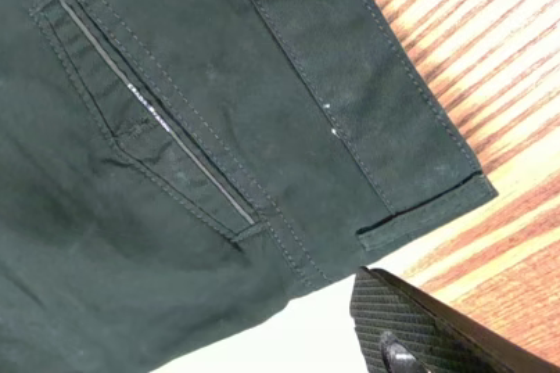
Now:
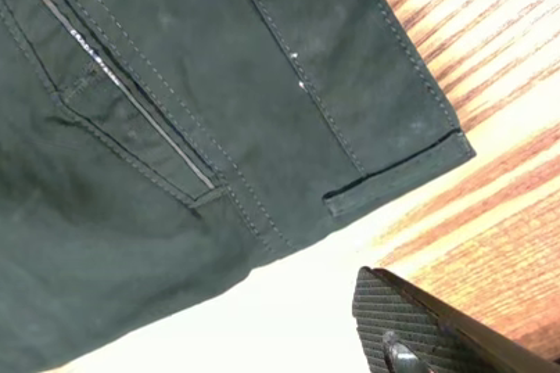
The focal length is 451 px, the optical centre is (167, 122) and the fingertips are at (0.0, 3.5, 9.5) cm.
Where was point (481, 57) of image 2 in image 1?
[498, 106]
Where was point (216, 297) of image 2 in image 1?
[257, 326]
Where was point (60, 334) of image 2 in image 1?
[106, 361]
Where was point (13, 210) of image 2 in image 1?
[70, 242]
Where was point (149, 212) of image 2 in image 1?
[194, 246]
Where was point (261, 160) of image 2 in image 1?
[298, 198]
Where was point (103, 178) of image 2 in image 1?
[153, 214]
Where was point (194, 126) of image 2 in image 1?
[237, 168]
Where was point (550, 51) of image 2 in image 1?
out of view
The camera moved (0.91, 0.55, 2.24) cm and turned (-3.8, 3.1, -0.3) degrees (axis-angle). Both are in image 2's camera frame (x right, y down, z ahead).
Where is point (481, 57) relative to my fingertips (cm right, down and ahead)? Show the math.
In image 1: (498, 106)
Lens distortion: small
Corrected for the turn = (498, 106) rotated by (3.8, -3.1, 0.3) degrees = (463, 79)
Shift in y = 79 - 57 = 22 px
Pixels from centre = 79 - 122 = -43 px
Depth = (focal length × move down - pixels from centre × move ahead) / shift = (451 × 0.55 - (-43) × 2.24) / 22 = (248.05 - (-96.32)) / 22 = 344.37 / 22 = 15.7 cm
Right of the camera = (x - centre x) × depth / focal length = (481 - 167) × 15.7 / 451 = 10.9 cm
Down from the camera = (y - centre y) × depth / focal length = (57 - 122) × 15.7 / 451 = -2.3 cm
Offset = (right, down, depth) - fingertips = (10.9, -2.3, 15.7) - (0.0, 3.5, 9.5) = (10.9, -5.8, 6.2) cm
If I closed now, would that point be between the fingertips? no
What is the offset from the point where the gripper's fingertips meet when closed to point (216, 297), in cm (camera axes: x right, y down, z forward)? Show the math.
In image 1: (257, 326)
Lens distortion: small
Corrected for the turn = (257, 326) rotated by (3.8, -3.1, 0.3) degrees = (229, 290)
Shift in x = 229 - 216 = 13 px
Pixels from centre = 229 - 167 = 62 px
Depth = (focal length × move right - pixels from centre × move ahead) / shift = (451 × 0.91 - 62 × 2.24) / 13 = (410.41 - 138.88) / 13 = 271.53 / 13 = 20.9 cm
Right of the camera = (x - centre x) × depth / focal length = (216 - 167) × 20.9 / 451 = 2.3 cm
Down from the camera = (y - centre y) × depth / focal length = (297 - 122) × 20.9 / 451 = 8.1 cm
Offset = (right, down, depth) - fingertips = (2.3, 8.1, 20.9) - (0.0, 3.5, 9.5) = (2.3, 4.6, 11.4) cm
If I closed now, would that point be between the fingertips? no
